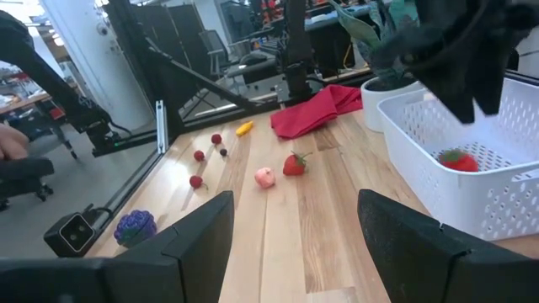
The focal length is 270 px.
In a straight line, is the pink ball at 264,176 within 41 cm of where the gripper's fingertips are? Yep
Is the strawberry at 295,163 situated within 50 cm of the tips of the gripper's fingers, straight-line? Yep
